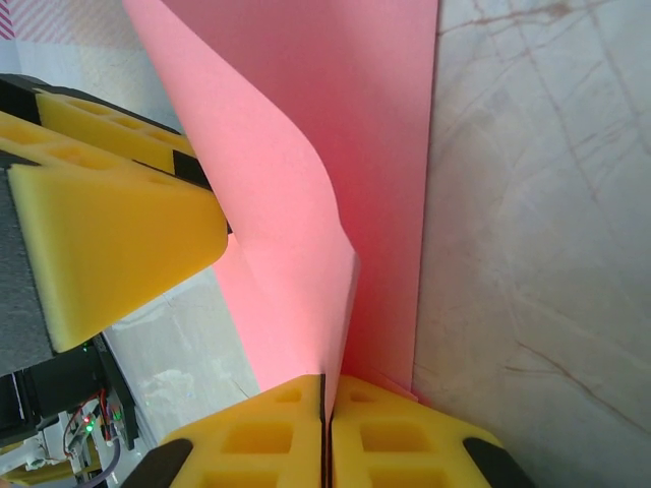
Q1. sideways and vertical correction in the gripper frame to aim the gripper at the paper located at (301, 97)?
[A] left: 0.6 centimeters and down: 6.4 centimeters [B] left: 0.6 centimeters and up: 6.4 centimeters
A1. [B]

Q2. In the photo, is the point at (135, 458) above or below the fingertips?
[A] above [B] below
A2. [B]

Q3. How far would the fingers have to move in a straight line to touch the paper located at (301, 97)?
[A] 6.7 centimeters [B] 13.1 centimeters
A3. [A]

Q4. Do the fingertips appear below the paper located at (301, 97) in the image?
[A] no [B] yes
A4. [B]

